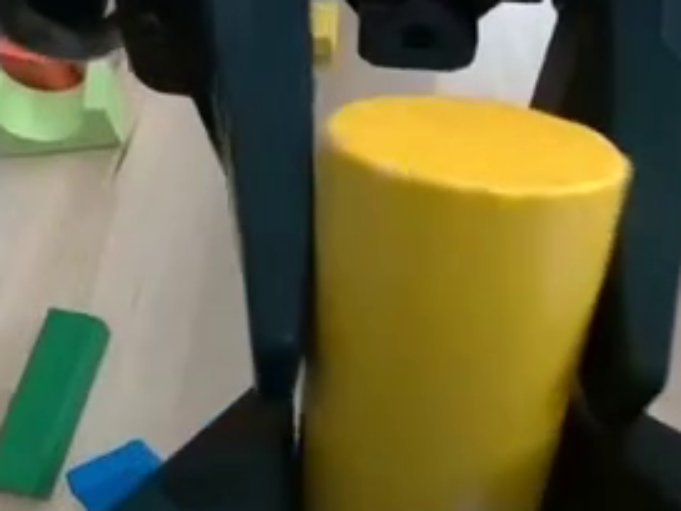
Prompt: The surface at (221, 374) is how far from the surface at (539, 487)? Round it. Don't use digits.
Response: Twenty-five centimetres

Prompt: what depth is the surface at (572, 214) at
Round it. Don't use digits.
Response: Seven centimetres

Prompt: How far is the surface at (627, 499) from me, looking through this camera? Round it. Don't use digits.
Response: Eight centimetres

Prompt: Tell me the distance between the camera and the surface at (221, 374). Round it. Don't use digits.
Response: Thirty-three centimetres

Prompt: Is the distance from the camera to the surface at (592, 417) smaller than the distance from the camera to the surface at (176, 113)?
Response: Yep

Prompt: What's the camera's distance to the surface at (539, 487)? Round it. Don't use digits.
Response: Nine centimetres

